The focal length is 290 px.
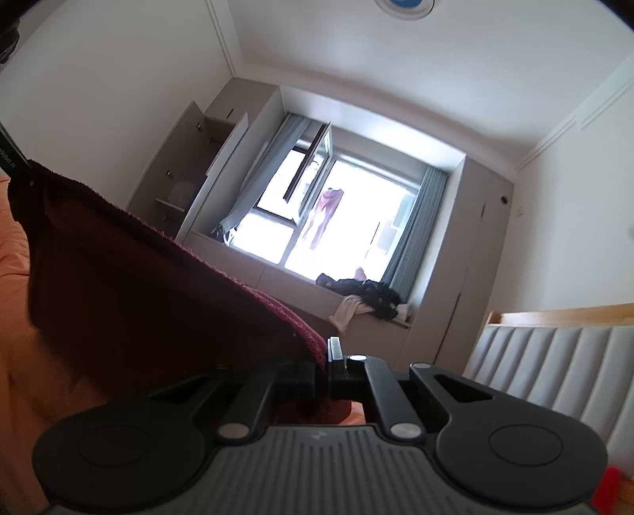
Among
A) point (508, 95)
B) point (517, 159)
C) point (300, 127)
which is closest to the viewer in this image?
point (508, 95)

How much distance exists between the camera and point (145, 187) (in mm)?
2019

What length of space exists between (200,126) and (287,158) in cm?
95.5

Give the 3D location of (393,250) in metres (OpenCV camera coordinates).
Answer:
(0.656, -0.226, 2.603)

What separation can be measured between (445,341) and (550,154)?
5.690ft

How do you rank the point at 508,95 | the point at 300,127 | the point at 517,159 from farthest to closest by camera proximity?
the point at 300,127
the point at 517,159
the point at 508,95

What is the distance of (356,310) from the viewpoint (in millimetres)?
1957

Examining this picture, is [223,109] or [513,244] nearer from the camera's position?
[513,244]

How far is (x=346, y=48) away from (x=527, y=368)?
247.4 centimetres

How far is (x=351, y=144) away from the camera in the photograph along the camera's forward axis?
2814 millimetres

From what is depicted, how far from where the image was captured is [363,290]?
2.059 m

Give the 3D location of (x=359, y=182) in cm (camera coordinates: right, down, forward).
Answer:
(40.4, -95.9, 293.2)

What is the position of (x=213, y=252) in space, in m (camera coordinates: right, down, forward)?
(-0.805, -0.174, 2.116)

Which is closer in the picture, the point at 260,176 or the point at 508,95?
the point at 508,95

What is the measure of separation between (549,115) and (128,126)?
10.233 ft

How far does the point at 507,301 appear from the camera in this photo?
1.740m

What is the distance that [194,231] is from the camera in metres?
2.170

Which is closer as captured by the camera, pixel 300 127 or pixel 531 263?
pixel 531 263

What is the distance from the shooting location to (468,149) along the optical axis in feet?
7.277

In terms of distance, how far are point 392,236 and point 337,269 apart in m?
0.627

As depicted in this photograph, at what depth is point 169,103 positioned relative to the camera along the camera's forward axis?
5.984 ft

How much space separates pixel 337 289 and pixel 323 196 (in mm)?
1198

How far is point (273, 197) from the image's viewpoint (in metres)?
2.796
